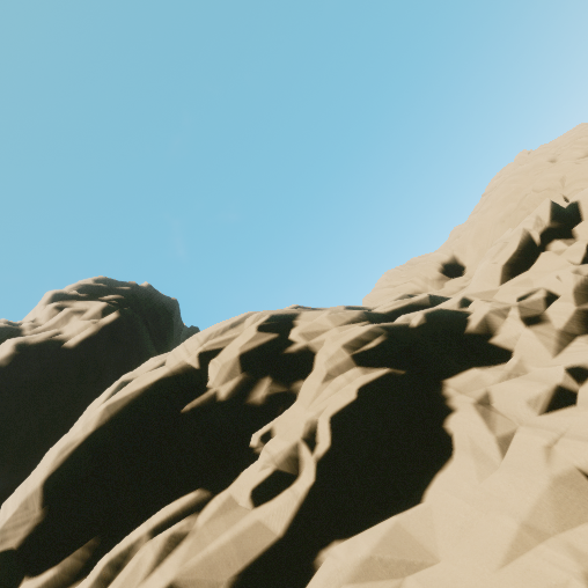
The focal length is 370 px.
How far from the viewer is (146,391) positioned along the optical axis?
42.1 feet

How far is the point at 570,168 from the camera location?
21.7 m

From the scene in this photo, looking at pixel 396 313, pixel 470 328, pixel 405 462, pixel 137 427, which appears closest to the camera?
pixel 405 462

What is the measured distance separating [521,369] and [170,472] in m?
10.7

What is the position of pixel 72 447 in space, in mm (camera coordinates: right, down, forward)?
(-6777, 4684, 11000)

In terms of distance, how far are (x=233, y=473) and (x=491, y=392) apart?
7.65 m

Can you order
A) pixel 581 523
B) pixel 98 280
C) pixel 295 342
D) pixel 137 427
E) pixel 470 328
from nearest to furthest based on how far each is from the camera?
pixel 581 523 → pixel 137 427 → pixel 470 328 → pixel 295 342 → pixel 98 280

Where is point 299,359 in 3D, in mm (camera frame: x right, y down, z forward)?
(153, 2406, 13645)

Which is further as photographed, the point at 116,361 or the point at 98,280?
the point at 98,280

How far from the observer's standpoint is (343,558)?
8.09m

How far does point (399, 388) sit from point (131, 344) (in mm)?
26763

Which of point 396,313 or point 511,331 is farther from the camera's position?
point 396,313

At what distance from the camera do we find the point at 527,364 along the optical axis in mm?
11239

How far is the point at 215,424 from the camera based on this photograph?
12321 mm

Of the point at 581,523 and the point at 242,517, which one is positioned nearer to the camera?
the point at 581,523

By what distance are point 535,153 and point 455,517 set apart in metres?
32.0

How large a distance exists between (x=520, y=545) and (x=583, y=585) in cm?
107

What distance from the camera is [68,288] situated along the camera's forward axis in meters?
40.7

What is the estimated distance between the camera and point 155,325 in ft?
138

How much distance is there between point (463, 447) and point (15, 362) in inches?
1174

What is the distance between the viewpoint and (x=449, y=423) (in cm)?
1020

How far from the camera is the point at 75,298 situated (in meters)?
36.0

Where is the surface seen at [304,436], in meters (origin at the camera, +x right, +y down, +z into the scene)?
(0.27, 3.93, 10.27)
